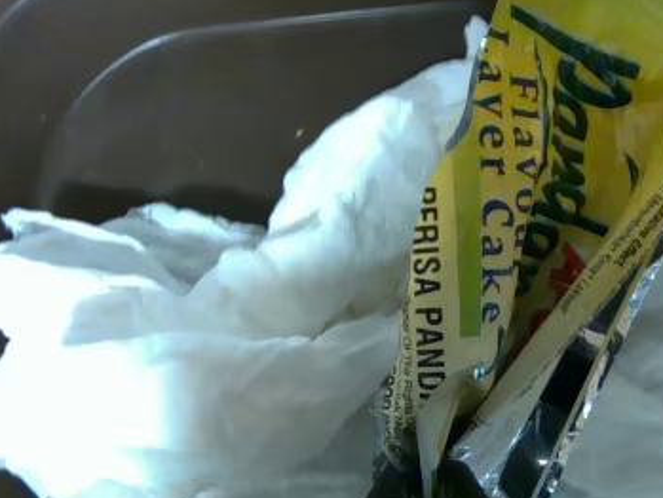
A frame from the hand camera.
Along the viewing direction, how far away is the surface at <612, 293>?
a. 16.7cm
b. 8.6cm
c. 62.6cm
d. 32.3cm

b

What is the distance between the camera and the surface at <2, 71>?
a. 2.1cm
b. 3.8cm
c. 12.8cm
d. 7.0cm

c

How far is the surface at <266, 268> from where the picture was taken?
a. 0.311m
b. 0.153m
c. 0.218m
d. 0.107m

d

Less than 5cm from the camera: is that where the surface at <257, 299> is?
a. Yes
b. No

b

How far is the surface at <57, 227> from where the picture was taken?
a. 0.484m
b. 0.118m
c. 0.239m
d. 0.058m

b

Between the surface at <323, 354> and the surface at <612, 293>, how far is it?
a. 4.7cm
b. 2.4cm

a

